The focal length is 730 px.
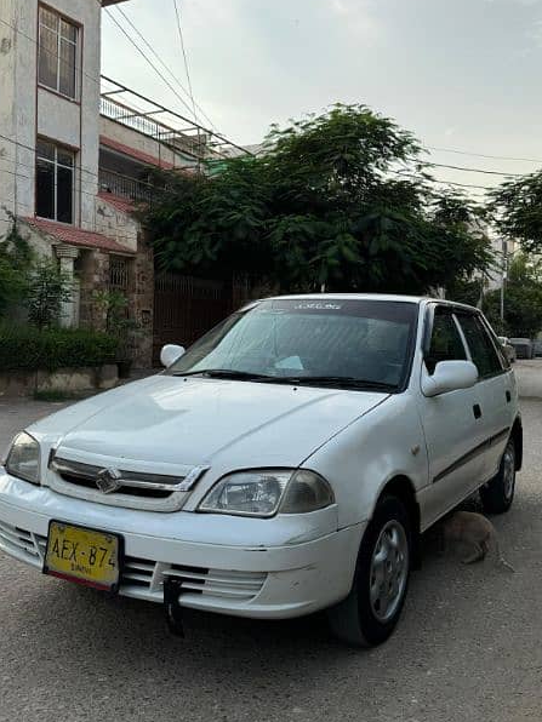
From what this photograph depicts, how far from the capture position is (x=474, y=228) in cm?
1965

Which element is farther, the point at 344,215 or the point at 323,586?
the point at 344,215

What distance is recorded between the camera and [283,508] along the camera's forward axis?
276 centimetres

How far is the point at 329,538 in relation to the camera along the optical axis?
2.82 m

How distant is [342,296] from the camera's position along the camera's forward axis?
4.52 m

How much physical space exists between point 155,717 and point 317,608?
27.3 inches

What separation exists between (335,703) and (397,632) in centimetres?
72

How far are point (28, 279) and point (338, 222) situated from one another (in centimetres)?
696

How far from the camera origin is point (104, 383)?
14831 millimetres

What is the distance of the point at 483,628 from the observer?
3.51 metres

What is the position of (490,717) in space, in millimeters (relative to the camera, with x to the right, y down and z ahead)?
(808, 1312, 2721)

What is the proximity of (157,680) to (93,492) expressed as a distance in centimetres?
77

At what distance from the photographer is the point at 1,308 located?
14194 mm

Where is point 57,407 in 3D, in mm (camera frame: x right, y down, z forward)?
(-3445, 748, 11926)

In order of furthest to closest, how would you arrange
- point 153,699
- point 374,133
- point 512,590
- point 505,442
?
1. point 374,133
2. point 505,442
3. point 512,590
4. point 153,699

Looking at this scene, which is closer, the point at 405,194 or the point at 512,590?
the point at 512,590

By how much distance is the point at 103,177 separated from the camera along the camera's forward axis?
21.3m

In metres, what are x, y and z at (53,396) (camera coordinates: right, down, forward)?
(-3.85, 0.63, 13.10)

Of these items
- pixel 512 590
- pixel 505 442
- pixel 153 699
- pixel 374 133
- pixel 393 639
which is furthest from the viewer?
pixel 374 133

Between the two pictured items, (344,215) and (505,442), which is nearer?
(505,442)

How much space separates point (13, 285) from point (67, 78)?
6.62 metres

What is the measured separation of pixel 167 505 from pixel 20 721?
885 mm

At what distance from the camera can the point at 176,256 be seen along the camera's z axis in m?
17.9
